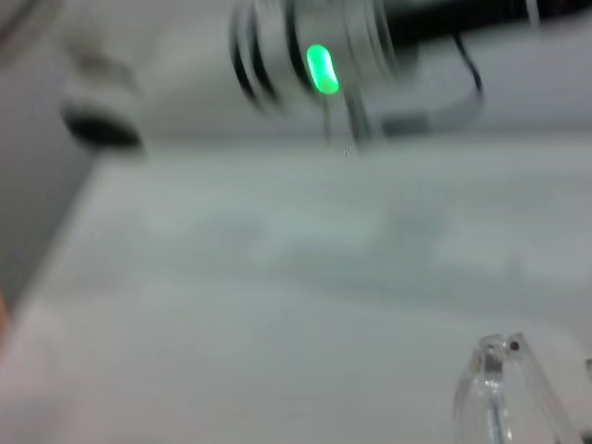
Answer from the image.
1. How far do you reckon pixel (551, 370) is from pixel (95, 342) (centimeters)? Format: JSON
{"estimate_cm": 27.8}
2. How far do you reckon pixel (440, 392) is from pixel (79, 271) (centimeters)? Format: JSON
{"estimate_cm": 26.3}
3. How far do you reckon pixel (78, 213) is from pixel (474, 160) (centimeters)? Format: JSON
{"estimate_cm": 34.5}
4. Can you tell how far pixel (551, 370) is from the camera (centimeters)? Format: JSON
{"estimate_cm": 41.3}
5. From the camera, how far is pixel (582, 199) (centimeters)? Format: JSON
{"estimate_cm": 58.1}
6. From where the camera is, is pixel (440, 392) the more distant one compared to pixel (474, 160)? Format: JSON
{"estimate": false}
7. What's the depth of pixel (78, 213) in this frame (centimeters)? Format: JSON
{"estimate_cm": 56.4}
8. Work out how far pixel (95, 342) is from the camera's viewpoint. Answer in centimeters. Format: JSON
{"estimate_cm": 44.4}
